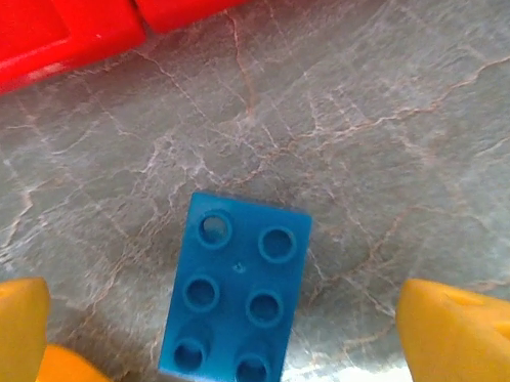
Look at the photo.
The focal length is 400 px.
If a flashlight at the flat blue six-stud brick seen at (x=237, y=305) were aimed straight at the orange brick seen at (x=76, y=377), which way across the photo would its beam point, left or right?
left
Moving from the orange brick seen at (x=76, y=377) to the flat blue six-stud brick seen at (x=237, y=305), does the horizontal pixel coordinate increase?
yes
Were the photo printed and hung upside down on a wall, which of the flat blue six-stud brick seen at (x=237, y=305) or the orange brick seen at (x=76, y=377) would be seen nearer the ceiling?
the orange brick
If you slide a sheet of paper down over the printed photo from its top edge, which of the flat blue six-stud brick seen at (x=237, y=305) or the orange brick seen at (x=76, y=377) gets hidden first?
the flat blue six-stud brick
